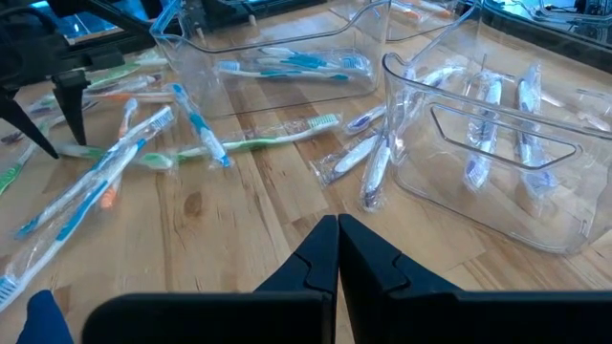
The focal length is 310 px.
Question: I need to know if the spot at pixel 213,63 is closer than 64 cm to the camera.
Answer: yes

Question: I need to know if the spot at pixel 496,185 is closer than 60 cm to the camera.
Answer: yes

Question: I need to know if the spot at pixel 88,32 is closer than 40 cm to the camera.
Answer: no

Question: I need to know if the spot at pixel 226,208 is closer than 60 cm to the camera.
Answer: yes

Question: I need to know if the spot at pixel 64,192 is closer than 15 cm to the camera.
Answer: no

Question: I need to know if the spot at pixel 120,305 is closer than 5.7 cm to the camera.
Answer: yes

